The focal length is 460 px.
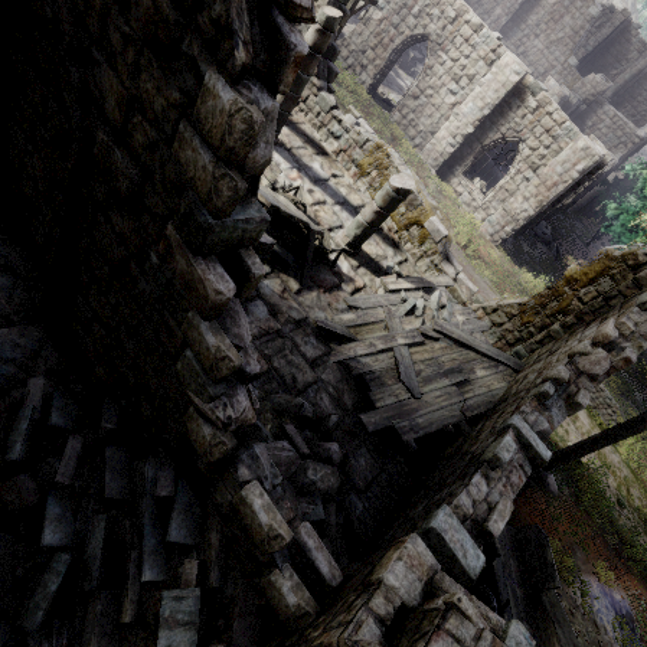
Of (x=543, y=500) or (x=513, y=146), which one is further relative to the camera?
(x=513, y=146)

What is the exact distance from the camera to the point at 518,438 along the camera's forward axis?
703 cm

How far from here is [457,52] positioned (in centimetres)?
2248

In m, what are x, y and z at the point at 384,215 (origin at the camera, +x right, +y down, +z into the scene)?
(1.43, -2.44, 10.75)

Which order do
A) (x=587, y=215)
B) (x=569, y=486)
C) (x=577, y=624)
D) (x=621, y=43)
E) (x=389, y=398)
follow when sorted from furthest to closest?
(x=587, y=215)
(x=621, y=43)
(x=569, y=486)
(x=577, y=624)
(x=389, y=398)

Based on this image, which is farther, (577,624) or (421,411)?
(577,624)

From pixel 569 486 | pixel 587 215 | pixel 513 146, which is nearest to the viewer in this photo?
pixel 569 486

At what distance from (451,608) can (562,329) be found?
29.6 ft

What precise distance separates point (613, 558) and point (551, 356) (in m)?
7.88

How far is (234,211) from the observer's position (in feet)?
13.0

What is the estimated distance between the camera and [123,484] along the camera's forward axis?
4.97m

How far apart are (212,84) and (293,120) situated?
11494mm

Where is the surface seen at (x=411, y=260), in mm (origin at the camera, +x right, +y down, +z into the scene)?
(2566, -1776, 13306)

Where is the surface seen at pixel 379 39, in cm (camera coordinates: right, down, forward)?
(295, -1435, 2445)

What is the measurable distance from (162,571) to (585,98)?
1697 inches

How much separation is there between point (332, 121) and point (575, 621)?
1468cm

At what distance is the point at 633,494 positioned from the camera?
1624 cm

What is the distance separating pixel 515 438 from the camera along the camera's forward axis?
695 centimetres

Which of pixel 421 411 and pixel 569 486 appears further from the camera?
pixel 569 486

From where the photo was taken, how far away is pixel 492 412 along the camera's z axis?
908 cm

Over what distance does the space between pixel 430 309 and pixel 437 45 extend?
1769 cm

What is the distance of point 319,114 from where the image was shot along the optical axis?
14.2 meters

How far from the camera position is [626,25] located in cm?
4076
